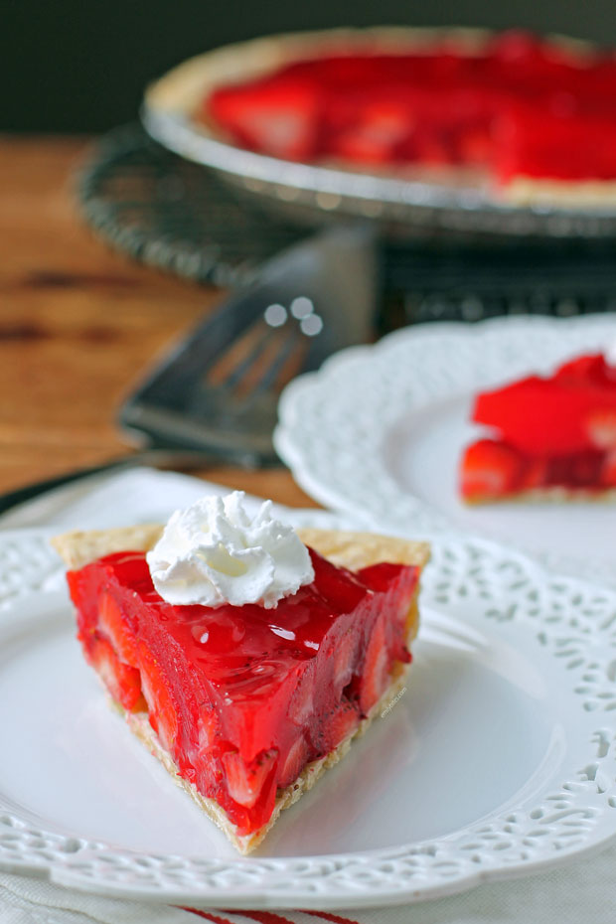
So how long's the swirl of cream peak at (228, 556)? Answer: 3.9 centimeters.
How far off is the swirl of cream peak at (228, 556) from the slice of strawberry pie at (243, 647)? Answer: 2.4 centimeters.
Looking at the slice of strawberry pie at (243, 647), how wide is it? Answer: 8.2 centimeters.
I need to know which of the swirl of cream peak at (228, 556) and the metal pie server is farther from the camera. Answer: The metal pie server.
